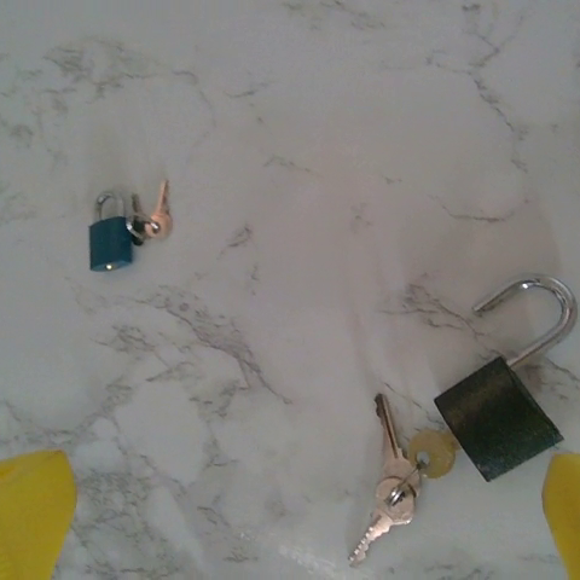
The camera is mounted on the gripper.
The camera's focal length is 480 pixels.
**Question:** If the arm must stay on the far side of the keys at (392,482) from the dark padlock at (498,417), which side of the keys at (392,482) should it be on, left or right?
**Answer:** left

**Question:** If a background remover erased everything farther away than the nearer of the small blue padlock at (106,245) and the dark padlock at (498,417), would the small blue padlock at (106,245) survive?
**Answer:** no

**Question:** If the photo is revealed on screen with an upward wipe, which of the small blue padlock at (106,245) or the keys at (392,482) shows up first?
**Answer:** the keys

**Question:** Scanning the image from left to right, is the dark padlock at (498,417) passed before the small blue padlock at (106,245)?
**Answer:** no

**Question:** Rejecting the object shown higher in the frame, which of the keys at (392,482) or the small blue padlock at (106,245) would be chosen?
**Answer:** the keys

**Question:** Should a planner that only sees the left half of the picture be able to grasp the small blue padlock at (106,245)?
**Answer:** yes

